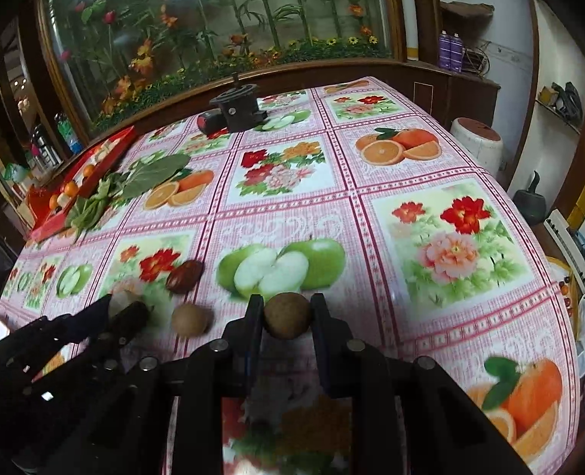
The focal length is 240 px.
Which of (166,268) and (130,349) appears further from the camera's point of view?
(166,268)

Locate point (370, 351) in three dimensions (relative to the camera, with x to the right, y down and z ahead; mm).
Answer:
(27, 38, 70)

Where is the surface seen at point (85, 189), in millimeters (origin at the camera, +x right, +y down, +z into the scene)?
(-340, -83, 270)

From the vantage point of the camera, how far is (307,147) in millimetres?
243

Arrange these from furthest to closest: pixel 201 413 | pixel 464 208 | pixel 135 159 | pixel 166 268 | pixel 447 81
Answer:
1. pixel 447 81
2. pixel 135 159
3. pixel 166 268
4. pixel 464 208
5. pixel 201 413

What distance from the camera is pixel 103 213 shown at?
0.821 feet

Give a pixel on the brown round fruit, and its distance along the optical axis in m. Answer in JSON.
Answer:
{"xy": [288, 315], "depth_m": 0.098}

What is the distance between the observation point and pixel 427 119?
22.8 cm

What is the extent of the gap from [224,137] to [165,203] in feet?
0.481

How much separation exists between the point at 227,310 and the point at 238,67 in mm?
1138

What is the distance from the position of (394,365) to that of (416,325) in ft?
0.157

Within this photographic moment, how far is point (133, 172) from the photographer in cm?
29.1

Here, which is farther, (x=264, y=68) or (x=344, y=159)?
(x=264, y=68)

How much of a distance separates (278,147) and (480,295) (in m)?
0.241

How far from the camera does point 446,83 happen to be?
2.498 feet

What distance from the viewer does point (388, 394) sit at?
0.051 meters

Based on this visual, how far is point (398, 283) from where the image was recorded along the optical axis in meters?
0.123

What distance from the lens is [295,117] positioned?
0.306 metres
